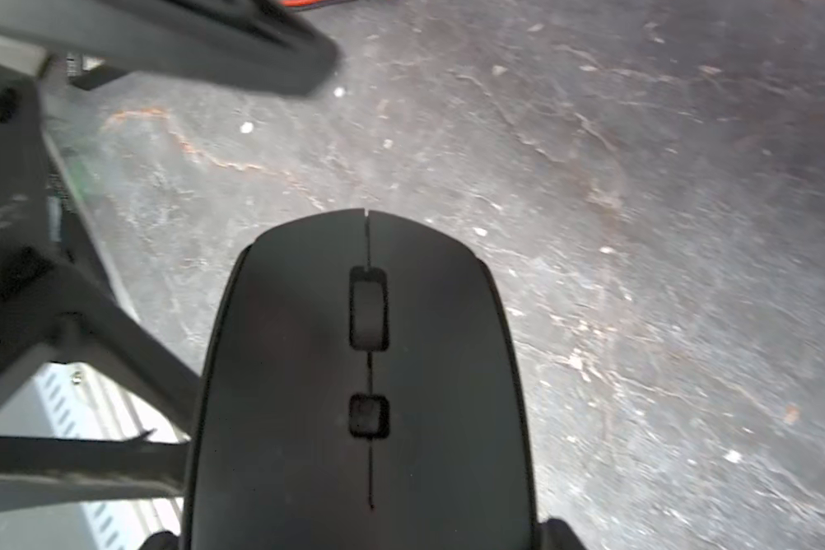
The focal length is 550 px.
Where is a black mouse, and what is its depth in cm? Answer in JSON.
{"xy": [361, 543], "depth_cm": 7.5}
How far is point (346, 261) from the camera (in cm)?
9.5
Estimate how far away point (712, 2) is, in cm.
23.1
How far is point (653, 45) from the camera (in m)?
0.24
